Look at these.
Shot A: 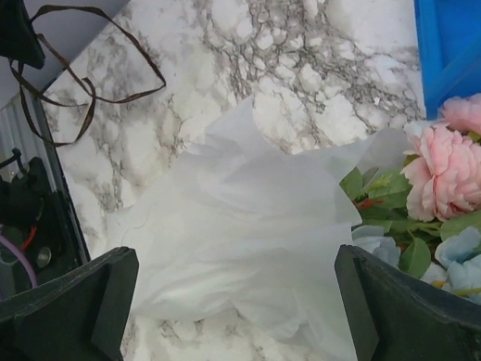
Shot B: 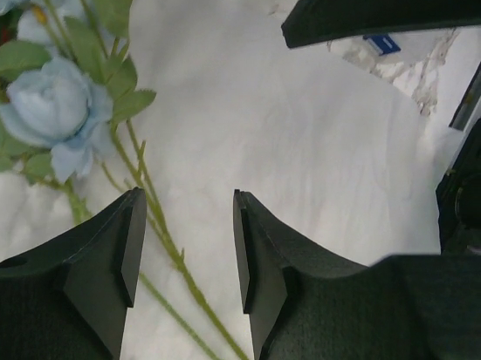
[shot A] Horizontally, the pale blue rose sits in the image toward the right.
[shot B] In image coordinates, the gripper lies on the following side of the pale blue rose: right.
